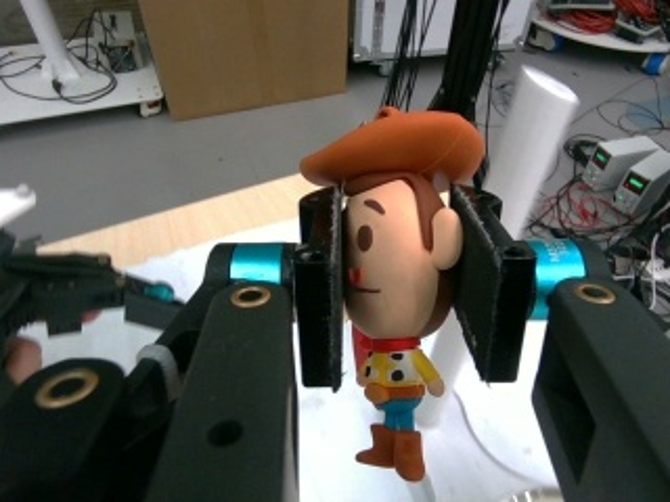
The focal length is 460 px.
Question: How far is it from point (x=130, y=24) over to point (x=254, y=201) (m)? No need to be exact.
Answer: 1.75 meters.

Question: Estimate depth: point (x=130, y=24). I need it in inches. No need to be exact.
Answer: 73 inches.

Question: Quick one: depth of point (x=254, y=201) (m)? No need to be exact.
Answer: 0.51 meters.

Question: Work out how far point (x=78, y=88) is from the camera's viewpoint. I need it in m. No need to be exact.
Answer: 1.68 meters.

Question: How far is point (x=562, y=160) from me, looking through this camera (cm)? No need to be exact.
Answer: 162 centimeters.

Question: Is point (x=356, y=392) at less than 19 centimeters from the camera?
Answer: No.

